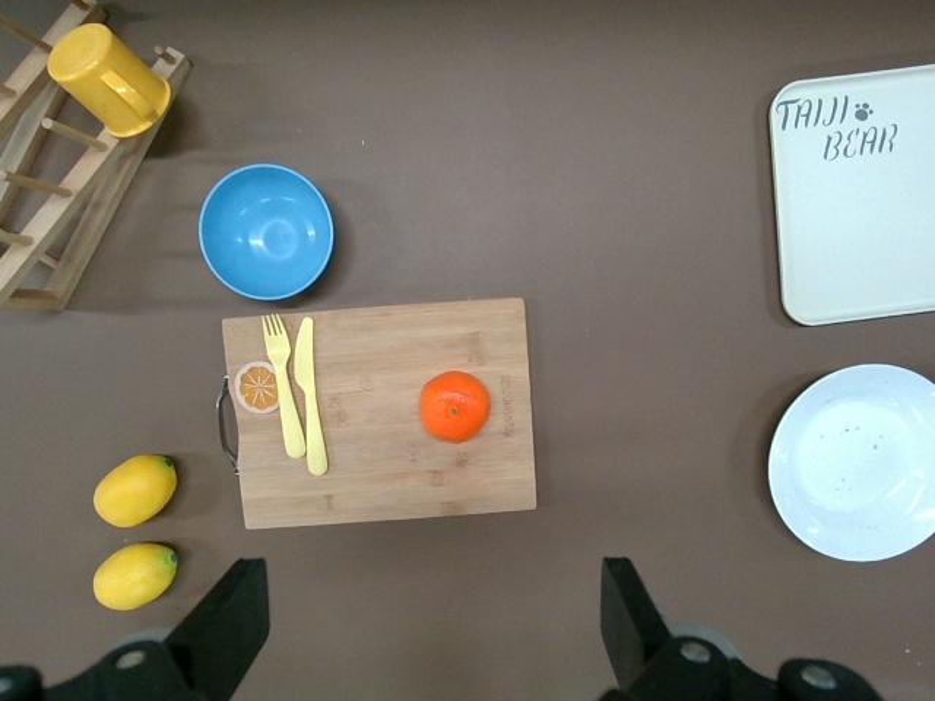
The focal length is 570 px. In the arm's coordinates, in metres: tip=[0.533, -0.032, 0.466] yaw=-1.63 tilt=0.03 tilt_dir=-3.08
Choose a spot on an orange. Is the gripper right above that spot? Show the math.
Orange: pixel (456, 397)
Going straight down, the gripper lands at: (461, 363)
Error right in the picture ≈ -0.004 m
Error up in the picture ≈ -0.027 m
Picture right, in the arm's axes = (cos(yaw), sin(yaw)) = (cos(-1.63), sin(-1.63)) = (-0.059, -0.998)
Picture up, in the arm's axes = (-sin(yaw), cos(yaw)) = (0.998, -0.059)
Move = error right × picture right + error up × picture up = -0.004 × (-0.059, -0.998) + (-0.027) × (0.998, -0.059) = (-0.027, 0.006) m
Goal = tip + move = (0.533, -0.032) + (-0.027, 0.006) = (0.506, -0.026) m
Length of the move = √((-0.027)² + 0.006²) = 0.028 m
Lined up (within 0.02 m)? 0.028 ≥ 0.02, so no
